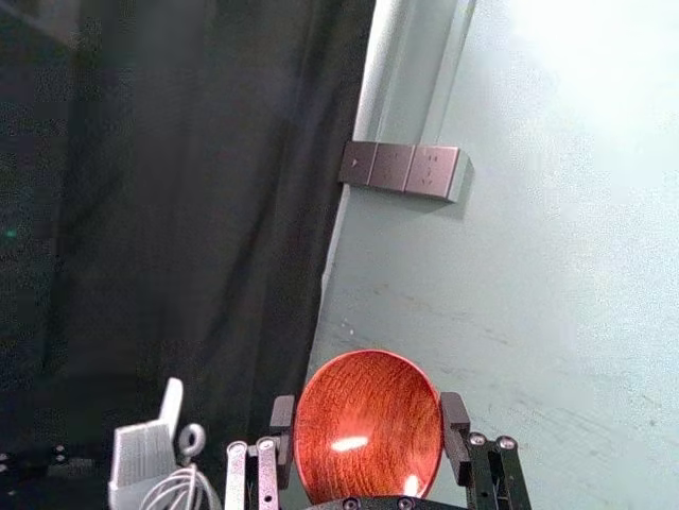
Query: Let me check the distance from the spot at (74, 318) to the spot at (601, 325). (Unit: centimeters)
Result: The spot at (601, 325) lies at a distance from the spot at (74, 318) of about 82.8 cm.
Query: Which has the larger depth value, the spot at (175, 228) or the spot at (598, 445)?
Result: Out of the spot at (175, 228) and the spot at (598, 445), the one further from the camera is the spot at (175, 228).
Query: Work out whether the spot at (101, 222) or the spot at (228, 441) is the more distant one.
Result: Given the spot at (101, 222) and the spot at (228, 441), the farther one from the lens is the spot at (228, 441).
